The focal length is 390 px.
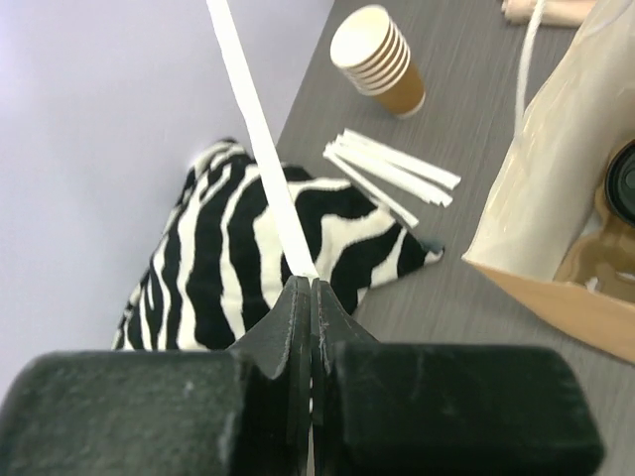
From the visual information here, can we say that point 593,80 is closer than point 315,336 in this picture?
No

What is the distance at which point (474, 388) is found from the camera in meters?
0.03

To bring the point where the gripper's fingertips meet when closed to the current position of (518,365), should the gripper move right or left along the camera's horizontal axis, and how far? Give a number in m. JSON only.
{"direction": "right", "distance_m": 0.021}

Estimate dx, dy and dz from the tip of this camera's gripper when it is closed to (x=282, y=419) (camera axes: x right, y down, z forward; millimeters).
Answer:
(-2, 7, -96)

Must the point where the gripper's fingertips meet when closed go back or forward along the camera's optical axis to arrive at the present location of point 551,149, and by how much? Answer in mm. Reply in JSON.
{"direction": "forward", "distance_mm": 123}

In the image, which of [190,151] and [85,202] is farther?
[190,151]

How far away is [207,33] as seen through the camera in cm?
64.4

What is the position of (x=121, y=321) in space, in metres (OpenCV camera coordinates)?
(-0.325, 0.135, 0.639)

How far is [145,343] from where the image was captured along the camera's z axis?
54.0 cm

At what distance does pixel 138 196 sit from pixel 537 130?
56.9cm

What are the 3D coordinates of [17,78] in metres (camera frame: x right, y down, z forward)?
(-0.376, -0.202, 0.482)

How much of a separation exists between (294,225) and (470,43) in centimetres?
58.0

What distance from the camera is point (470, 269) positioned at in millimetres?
486

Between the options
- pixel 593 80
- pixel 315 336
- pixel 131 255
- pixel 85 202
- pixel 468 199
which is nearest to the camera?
pixel 315 336

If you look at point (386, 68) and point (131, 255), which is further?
point (131, 255)

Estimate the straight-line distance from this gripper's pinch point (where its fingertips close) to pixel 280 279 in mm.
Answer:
343

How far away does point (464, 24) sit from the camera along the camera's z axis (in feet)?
1.99

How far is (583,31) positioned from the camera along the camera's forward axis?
23.4 cm

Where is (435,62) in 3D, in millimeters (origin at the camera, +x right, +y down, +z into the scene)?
(186, -283, 617)

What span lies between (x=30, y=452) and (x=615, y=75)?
37.2 cm

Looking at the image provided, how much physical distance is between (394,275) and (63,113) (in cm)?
49.9

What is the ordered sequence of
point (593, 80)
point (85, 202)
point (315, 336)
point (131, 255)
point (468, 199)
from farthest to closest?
point (131, 255)
point (85, 202)
point (468, 199)
point (593, 80)
point (315, 336)

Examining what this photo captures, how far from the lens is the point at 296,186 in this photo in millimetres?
538

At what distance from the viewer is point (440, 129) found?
574 millimetres

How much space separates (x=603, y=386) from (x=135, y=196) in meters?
0.65

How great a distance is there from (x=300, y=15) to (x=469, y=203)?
0.53 m

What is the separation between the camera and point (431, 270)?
0.52 meters
